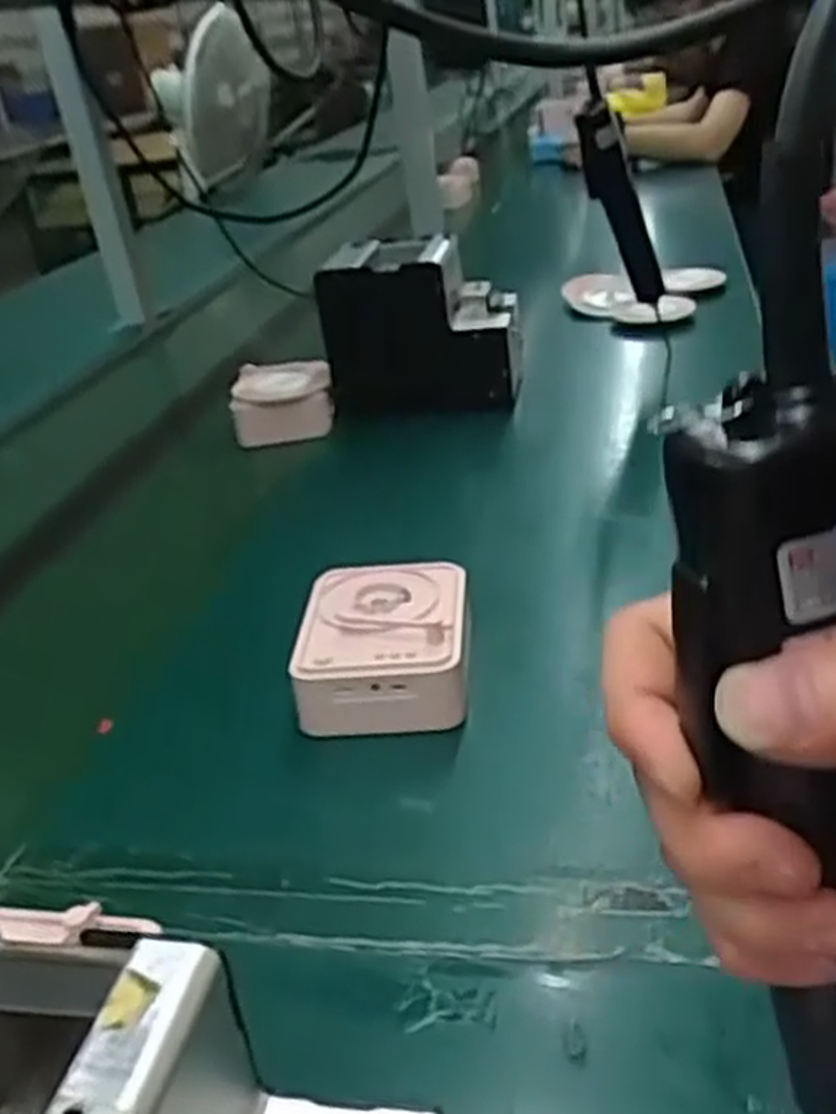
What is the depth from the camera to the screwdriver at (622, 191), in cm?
105.6
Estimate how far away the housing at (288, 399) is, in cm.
105.6
